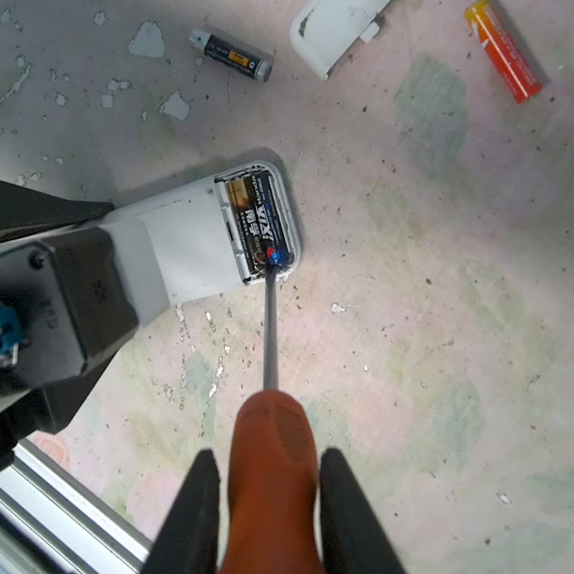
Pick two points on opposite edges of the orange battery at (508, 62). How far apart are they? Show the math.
True span ~ 4.2 cm
Edges: (473, 3), (529, 96)
Apparent span = sqrt((529 - 473)**2 + (96 - 3)**2) = 109 px
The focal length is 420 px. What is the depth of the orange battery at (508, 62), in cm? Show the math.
Distance = focal length * true span / apparent span = 420 * 4.2 / 109 = 16.2 cm
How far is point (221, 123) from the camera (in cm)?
21.7
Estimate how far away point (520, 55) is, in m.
0.17
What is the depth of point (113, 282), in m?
0.11
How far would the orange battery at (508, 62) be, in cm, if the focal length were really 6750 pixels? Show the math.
Distance = focal length * true span / apparent span = 6750 * 4.2 / 109 = 260.1 cm
